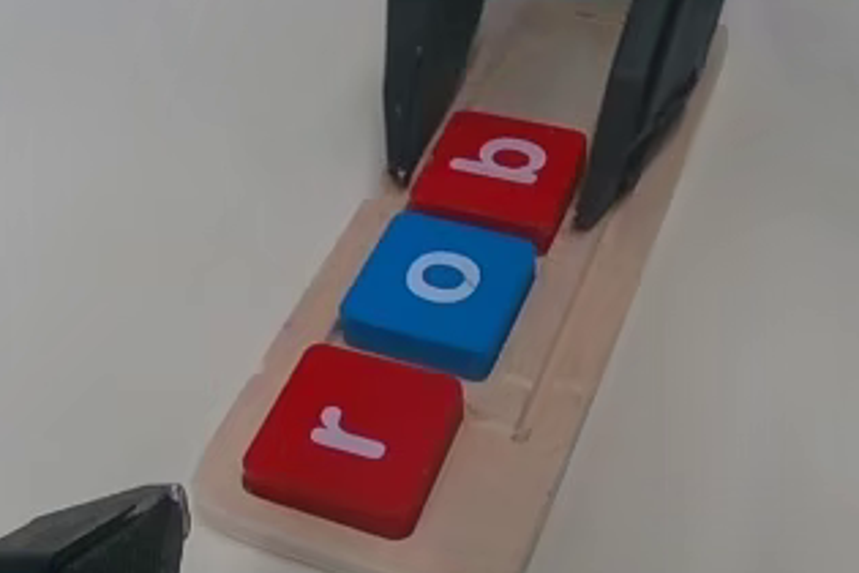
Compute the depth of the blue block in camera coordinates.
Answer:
8.0 in
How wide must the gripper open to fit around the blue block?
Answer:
1.2 in
